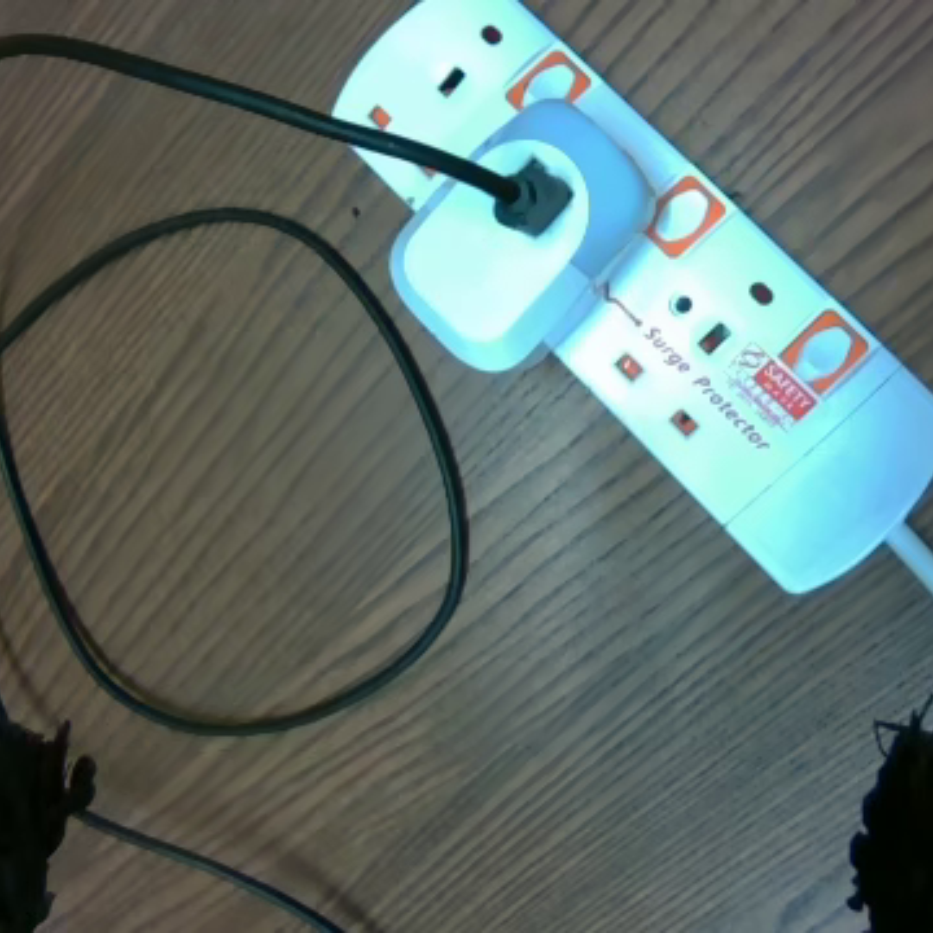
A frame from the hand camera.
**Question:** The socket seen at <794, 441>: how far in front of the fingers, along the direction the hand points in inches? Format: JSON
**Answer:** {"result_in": 5.6}

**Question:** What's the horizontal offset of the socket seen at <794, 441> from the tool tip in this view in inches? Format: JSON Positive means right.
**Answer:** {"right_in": 3.4}

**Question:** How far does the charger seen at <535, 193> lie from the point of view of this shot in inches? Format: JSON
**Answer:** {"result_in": 8.0}

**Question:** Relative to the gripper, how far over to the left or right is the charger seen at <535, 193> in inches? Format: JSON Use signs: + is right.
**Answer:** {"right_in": 0.6}

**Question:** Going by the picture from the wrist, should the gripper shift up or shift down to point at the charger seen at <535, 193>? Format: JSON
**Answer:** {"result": "up"}

